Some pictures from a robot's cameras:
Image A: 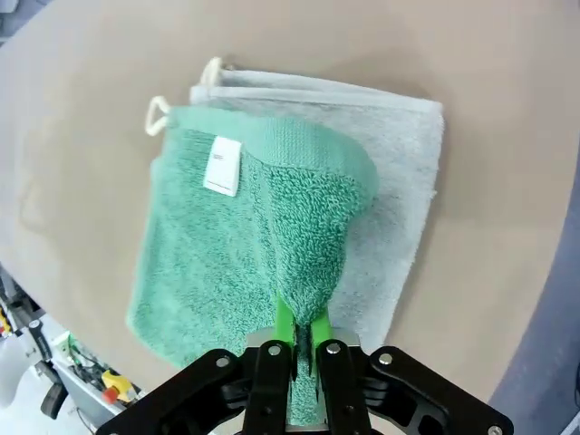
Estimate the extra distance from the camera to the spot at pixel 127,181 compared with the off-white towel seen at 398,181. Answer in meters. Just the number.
0.137
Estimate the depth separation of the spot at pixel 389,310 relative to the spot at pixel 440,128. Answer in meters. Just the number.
0.038
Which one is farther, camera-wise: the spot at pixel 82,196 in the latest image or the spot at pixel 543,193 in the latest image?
spot at pixel 82,196 in the latest image
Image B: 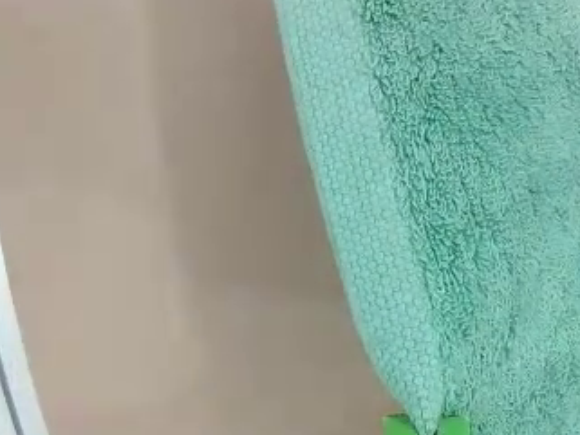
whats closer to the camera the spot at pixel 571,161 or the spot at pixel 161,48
spot at pixel 571,161
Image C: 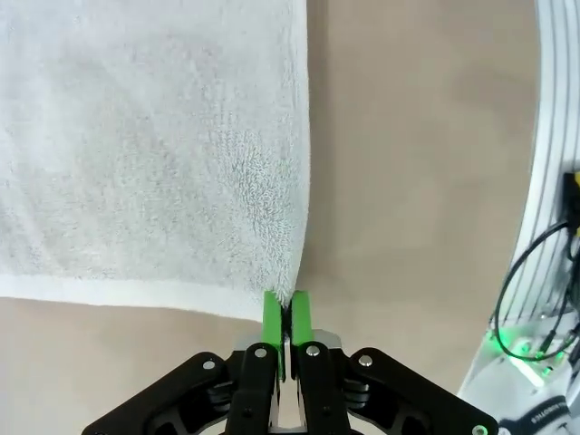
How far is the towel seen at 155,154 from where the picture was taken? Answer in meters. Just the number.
0.143
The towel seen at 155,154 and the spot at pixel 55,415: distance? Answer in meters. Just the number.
0.270
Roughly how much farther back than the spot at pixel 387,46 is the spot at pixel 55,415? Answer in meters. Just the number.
0.075
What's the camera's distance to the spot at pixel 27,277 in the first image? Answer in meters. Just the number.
0.584
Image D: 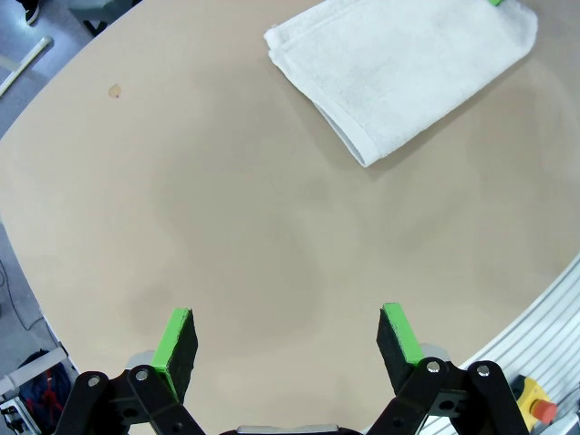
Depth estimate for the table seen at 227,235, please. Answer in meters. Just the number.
0.331
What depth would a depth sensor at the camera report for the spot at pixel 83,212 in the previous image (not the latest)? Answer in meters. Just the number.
0.151
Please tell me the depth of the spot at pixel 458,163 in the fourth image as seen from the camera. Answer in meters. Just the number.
0.321
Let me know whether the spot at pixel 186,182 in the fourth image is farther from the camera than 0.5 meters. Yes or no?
no
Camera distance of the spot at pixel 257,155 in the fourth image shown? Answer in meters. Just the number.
0.330
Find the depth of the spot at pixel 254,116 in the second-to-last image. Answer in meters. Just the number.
0.138
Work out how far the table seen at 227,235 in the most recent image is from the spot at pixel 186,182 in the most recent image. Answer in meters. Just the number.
0.070
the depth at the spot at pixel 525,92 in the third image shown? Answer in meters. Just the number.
0.146
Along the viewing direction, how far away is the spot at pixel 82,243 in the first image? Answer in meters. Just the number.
0.389
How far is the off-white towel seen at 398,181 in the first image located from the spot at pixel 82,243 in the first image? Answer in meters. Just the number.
0.409
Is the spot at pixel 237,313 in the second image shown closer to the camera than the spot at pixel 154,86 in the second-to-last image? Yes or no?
no
